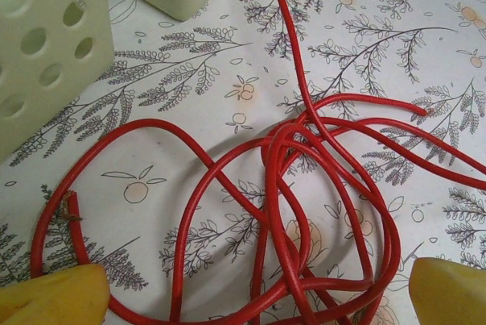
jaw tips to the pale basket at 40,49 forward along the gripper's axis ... 1.0 in
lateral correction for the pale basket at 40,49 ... left
